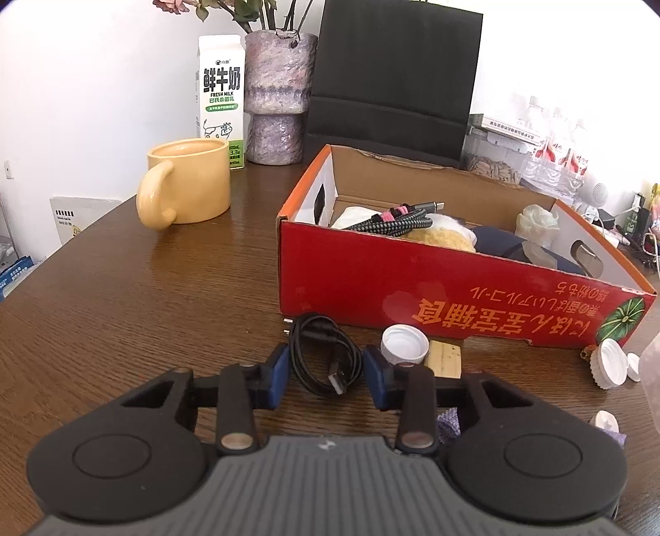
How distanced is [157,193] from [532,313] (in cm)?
31.8

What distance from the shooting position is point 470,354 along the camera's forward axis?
191mm

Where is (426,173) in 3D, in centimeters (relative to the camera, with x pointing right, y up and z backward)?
(12.1, 12.5, -35.1)

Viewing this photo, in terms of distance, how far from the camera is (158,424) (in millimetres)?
59

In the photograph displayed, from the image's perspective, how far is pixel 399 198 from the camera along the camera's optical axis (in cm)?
37.6

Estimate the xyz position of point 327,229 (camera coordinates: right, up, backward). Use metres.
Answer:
(0.000, 0.024, -0.162)

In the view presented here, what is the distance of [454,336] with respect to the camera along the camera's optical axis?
0.20m

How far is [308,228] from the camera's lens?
0.16 metres

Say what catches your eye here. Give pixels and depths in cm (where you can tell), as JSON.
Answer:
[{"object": "red cardboard box", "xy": [412, 284], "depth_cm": 17.5}, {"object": "yellow mug", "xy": [193, 181], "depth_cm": 28.1}, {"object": "coiled black USB cable", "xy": [319, 354]}]

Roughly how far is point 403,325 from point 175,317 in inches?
6.07

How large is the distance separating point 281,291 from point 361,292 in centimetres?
5.0

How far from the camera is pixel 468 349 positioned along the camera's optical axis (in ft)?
0.64

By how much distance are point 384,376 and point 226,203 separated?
0.29m

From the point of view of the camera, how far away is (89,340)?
0.16 m

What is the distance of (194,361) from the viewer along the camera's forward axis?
0.17 m

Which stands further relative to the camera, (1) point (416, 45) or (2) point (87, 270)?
(1) point (416, 45)

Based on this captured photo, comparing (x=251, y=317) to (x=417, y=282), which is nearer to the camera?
(x=417, y=282)

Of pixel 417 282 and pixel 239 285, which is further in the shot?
pixel 239 285
